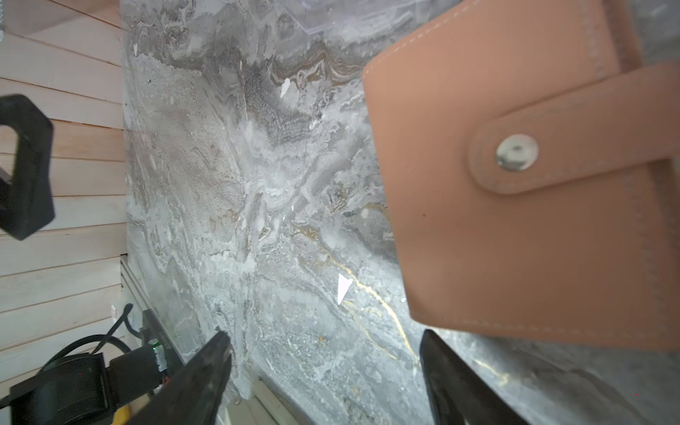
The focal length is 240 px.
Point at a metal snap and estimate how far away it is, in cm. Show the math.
Position in the image: (518, 149)
Endpoints: (517, 134), (517, 171)
Size in pixels = 171 − 134 = 37 px
True size ≈ 1.1 cm
Distance from the camera = focal length × true size ÷ size in pixels = 240 × 1.1 ÷ 37 = 7.1 cm
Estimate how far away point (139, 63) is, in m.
0.38
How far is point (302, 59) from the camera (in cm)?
15.6
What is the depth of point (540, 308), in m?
0.07
